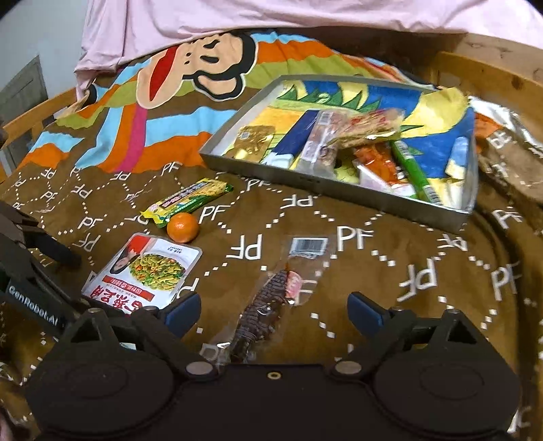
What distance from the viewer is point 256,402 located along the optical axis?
0.045 meters

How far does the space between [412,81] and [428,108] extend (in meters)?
0.144

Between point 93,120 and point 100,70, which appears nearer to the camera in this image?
point 93,120

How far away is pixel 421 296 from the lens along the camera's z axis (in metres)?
0.148

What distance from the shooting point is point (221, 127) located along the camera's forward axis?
370 mm

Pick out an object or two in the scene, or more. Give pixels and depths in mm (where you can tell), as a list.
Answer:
- brown blanket (251, 251): 227 mm
- clear-wrapped dark snack (268, 305)

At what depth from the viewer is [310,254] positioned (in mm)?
208

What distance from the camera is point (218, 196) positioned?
0.304 meters

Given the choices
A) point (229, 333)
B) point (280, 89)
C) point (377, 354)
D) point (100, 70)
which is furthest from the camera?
point (100, 70)

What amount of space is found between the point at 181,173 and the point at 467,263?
14.56 inches

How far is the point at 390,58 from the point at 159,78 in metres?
0.671

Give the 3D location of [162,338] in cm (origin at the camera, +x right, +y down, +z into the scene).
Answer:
(-3.4, 3.2, 6.7)

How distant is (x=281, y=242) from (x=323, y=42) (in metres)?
0.601

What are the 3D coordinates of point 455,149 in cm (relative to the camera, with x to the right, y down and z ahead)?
(21.9, -10.3, 23.8)

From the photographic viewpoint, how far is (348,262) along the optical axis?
0.194 m

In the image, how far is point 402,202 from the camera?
21.2cm

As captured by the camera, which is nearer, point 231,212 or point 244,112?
point 231,212

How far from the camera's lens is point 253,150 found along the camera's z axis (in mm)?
347
